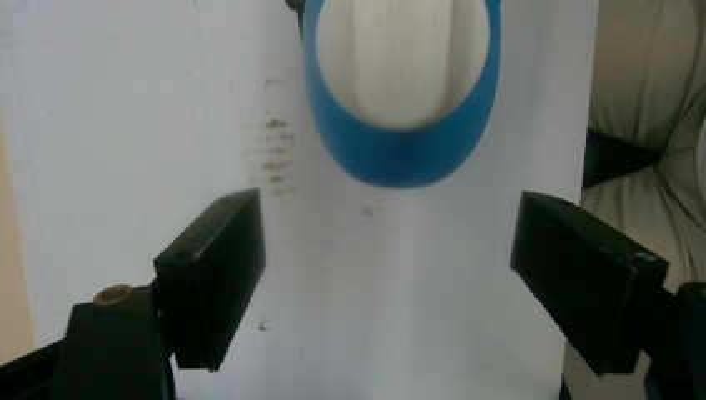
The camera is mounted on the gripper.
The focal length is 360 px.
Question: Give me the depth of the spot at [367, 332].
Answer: Approximately 30.9 centimeters

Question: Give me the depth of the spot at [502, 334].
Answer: Approximately 29.2 centimeters

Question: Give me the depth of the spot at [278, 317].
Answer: Approximately 31.9 centimeters

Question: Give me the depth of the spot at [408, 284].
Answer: Approximately 29.7 centimeters

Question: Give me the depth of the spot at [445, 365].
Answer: Approximately 30.3 centimeters

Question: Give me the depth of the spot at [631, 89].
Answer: Approximately 36.1 centimeters

